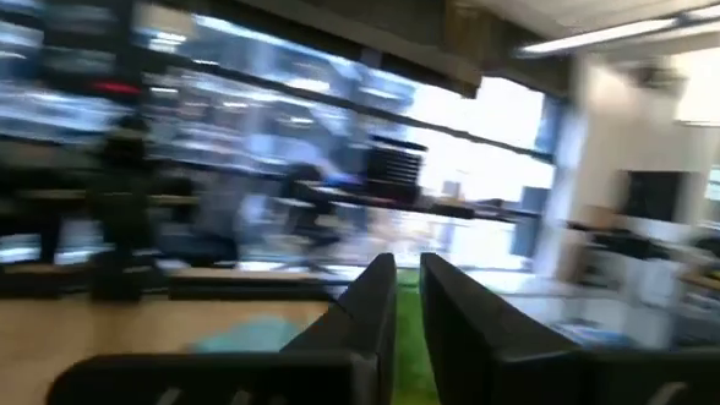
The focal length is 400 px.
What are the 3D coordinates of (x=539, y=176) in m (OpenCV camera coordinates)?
(1.939, -0.277, 4.220)

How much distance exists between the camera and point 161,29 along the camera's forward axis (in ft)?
10.422

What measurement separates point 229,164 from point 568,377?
3.627 metres

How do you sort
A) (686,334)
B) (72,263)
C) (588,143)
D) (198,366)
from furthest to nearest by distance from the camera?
(588,143) → (686,334) → (72,263) → (198,366)

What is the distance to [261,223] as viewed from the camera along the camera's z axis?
352.3 centimetres

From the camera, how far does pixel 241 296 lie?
2.512 feet

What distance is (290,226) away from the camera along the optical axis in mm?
3612

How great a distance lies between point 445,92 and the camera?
12.917ft

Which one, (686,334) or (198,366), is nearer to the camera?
(198,366)

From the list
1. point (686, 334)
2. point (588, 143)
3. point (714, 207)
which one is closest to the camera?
point (686, 334)

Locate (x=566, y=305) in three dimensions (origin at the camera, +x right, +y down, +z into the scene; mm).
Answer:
(1924, 960, 3625)

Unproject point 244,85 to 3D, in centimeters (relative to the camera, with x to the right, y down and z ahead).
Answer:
(-98.9, -100.7, 343.0)

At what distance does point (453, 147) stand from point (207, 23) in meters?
2.484

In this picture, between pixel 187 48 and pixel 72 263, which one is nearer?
pixel 72 263

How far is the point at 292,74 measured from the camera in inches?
139.61

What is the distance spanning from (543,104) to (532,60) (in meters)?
0.478

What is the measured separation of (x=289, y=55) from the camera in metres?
3.527

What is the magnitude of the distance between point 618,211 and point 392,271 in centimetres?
370.5

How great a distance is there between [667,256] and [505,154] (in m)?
1.739

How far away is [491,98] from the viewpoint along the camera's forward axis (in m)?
4.058

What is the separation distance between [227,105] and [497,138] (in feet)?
8.776

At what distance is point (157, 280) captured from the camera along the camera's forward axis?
0.714m

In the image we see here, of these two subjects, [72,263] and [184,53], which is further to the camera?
[184,53]
